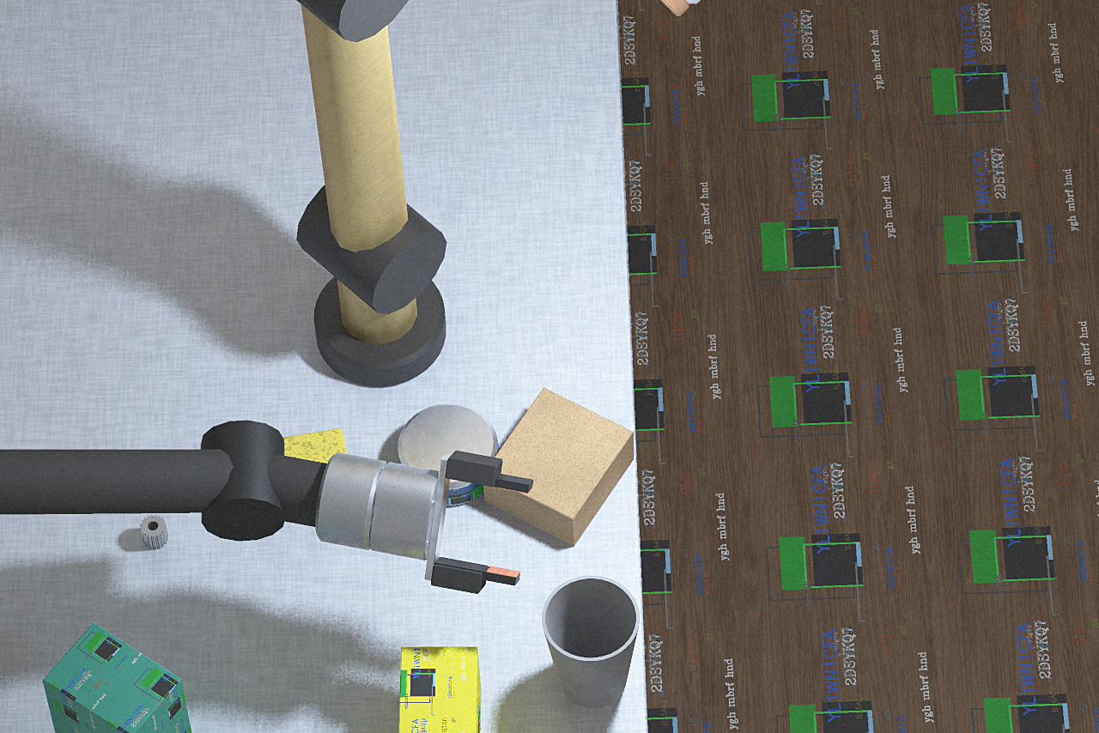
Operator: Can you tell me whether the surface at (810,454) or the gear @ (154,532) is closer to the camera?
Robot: the gear @ (154,532)
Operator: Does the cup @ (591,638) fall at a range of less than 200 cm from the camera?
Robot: no
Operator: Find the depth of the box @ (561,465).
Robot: 395 cm
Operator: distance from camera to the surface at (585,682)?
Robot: 382 cm
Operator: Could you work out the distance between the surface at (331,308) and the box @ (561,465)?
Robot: 26 cm
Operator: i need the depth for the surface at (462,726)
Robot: 378 cm
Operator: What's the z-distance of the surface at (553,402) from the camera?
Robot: 398 cm
